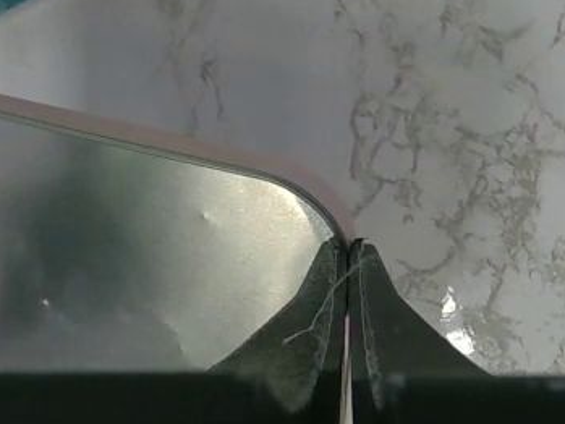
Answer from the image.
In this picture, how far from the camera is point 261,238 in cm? 16.4
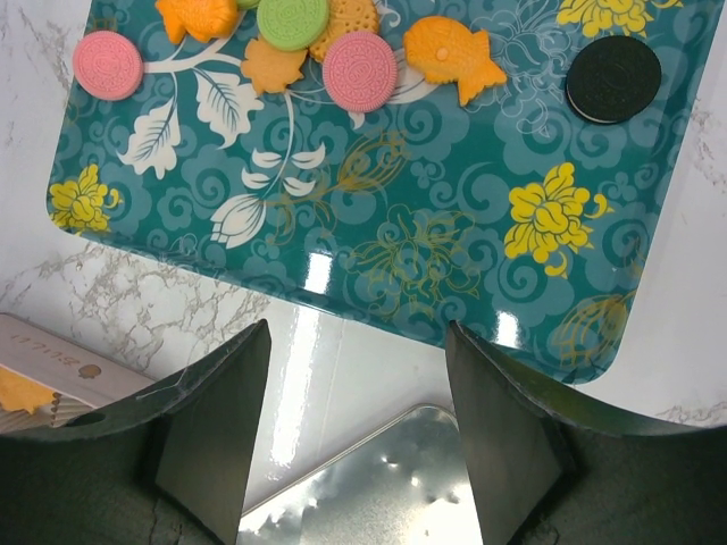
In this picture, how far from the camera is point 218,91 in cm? 29.4
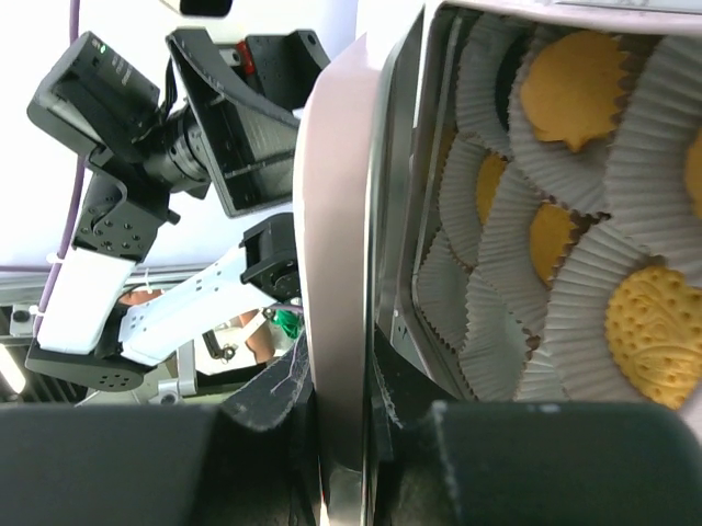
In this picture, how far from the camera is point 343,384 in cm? 8.3
